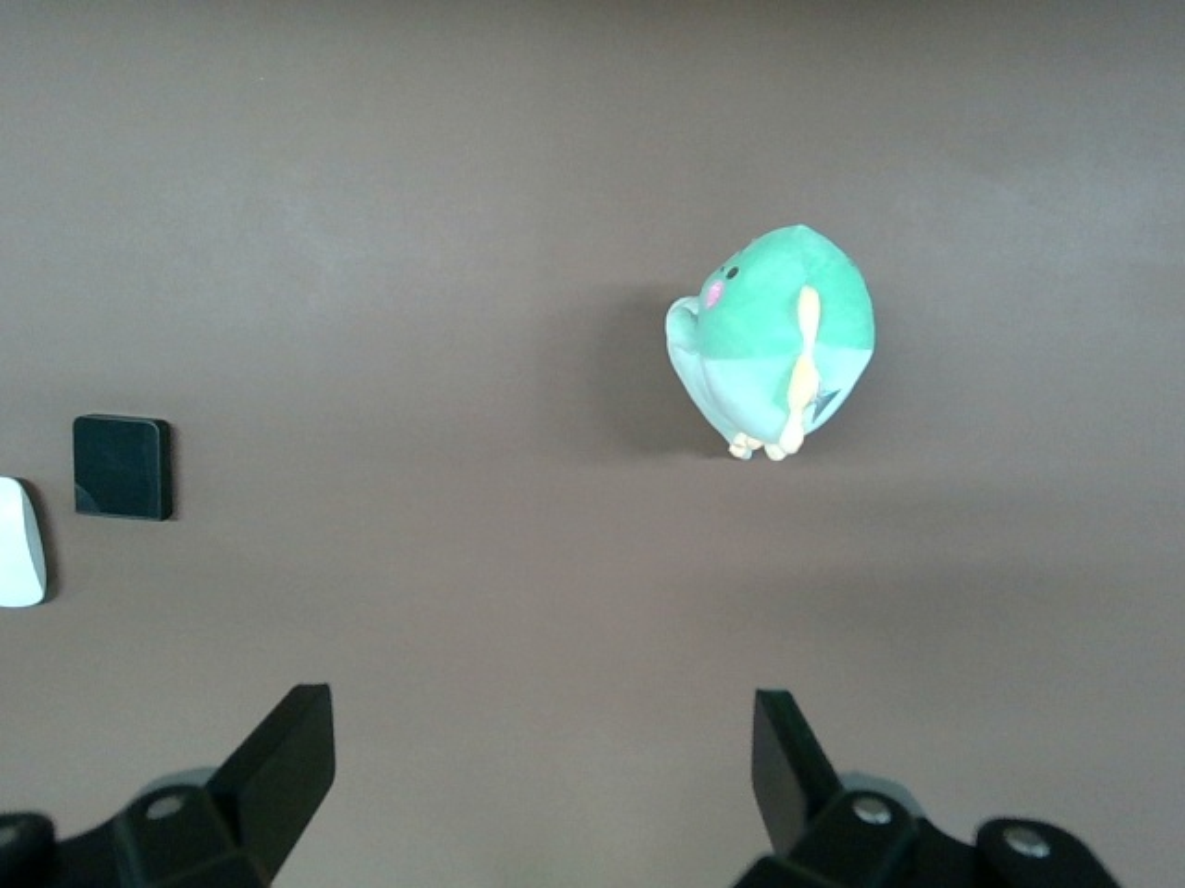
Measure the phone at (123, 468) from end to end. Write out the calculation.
True size ≈ 8.4 cm
Opposite edges: (123, 417), (123, 517)
Size in pixels = 517 − 417 = 100 px
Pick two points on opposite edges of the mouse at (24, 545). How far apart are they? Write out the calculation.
True size ≈ 10.7 cm
Opposite edges: (24, 483), (24, 607)
Size in pixels = 607 − 483 = 124 px
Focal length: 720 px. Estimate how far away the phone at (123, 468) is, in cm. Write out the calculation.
Depth = focal length × true size ÷ size in pixels = 720 × 8.4 ÷ 100 = 60.5 cm
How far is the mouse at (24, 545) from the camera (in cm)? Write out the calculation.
Depth = focal length × true size ÷ size in pixels = 720 × 10.7 ÷ 124 = 62.1 cm
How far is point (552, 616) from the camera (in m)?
0.61
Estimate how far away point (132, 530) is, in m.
0.61
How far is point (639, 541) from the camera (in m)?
0.60
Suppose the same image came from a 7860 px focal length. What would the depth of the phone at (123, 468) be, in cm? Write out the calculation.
Depth = focal length × true size ÷ size in pixels = 7860 × 8.4 ÷ 100 = 660.2 cm
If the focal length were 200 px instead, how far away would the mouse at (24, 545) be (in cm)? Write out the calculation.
Depth = focal length × true size ÷ size in pixels = 200 × 10.7 ÷ 124 = 17.3 cm
